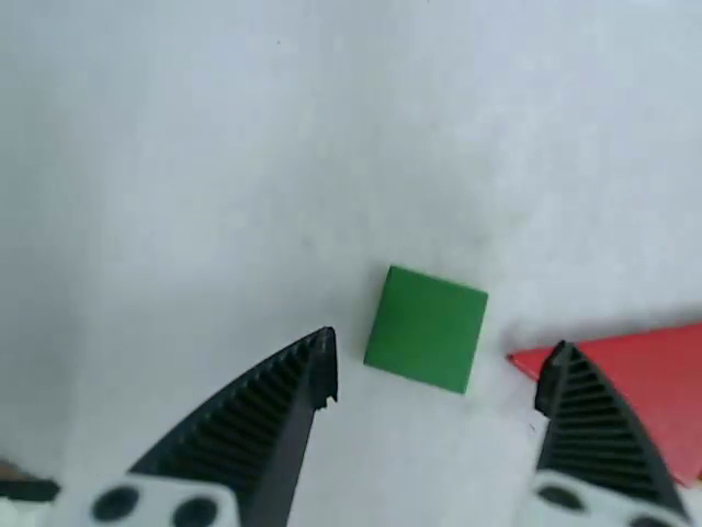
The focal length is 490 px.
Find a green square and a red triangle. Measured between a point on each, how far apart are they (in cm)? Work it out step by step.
Green square: pixel (425, 328), depth ≈ 17.2 cm
Red triangle: pixel (646, 385), depth ≈ 16.9 cm
Gap in the image plane ≈ 7.7 cm
Depth gap = 17.2 - 16.9 = 0.3 cm
Total distance = sqrt(gap in the image plane^2 + depth gap^2) = sqrt(7.7^2 + 0.3^2) = 7.7 cm
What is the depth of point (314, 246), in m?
0.182
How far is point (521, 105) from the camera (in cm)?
18.6
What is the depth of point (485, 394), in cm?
17.6
